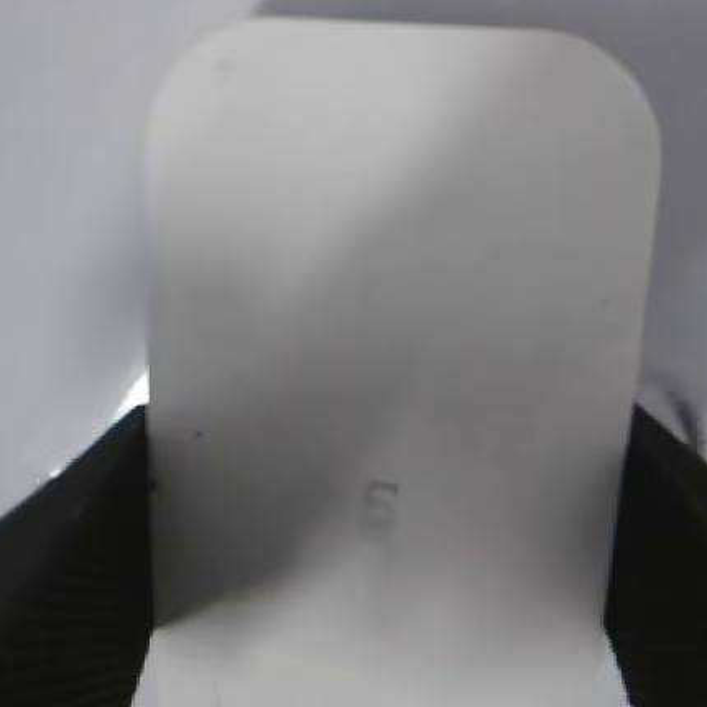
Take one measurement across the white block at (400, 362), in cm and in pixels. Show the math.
True span ≈ 6.0 cm
Endpoints: (150, 362), (638, 362)
Span in pixels = 638 − 150 = 488 px
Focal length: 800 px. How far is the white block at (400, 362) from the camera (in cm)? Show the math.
Distance from the camera = focal length × true span ÷ span in pixels = 800 × 6.0 ÷ 488 = 9.8 cm
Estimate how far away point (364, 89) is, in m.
0.093
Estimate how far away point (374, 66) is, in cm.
9.2
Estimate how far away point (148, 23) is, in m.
0.130
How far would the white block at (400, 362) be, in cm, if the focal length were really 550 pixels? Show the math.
Distance from the camera = focal length × true span ÷ span in pixels = 550 × 6.0 ÷ 488 = 6.8 cm
